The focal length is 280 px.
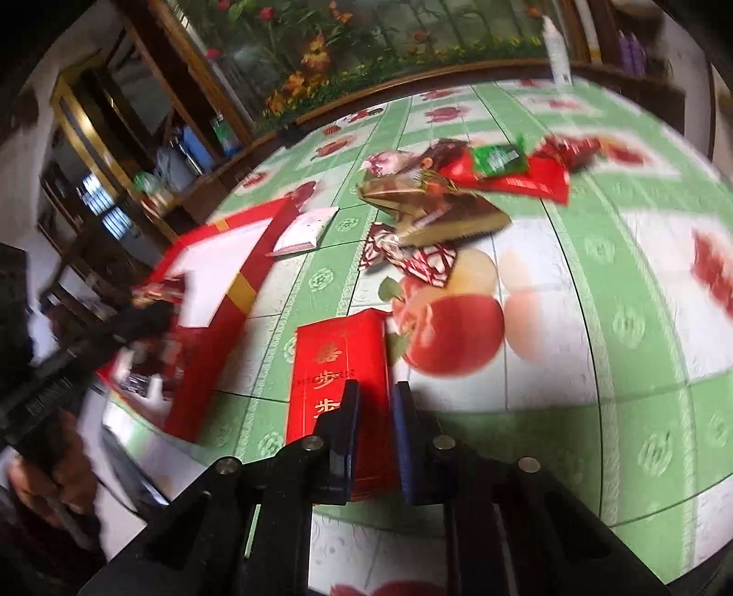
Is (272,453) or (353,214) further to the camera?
(353,214)

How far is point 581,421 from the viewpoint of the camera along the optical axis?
0.303ft

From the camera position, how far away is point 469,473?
0.064 meters

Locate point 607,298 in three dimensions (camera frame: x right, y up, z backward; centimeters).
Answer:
(12.9, 1.0, -11.6)

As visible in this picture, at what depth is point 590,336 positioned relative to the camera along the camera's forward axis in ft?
0.364

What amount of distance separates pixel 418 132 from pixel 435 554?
44.7 centimetres

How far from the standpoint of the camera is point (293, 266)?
0.243 metres

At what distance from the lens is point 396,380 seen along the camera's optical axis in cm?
14.2

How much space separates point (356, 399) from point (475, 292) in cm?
9.4

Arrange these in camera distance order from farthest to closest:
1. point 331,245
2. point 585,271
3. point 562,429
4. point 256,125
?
point 256,125 → point 331,245 → point 585,271 → point 562,429

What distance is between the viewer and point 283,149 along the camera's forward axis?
24.33 inches

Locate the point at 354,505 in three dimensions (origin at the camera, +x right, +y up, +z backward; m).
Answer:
(-0.009, -0.088, -0.109)

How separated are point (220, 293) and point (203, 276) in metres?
0.076

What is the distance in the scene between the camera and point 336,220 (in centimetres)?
26.2

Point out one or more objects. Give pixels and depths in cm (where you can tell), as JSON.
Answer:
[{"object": "white bottle", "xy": [556, 50]}, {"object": "white packet", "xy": [304, 229], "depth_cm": 24.9}]

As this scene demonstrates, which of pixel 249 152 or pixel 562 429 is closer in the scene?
pixel 562 429

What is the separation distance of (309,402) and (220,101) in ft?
5.453

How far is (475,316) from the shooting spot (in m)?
0.145
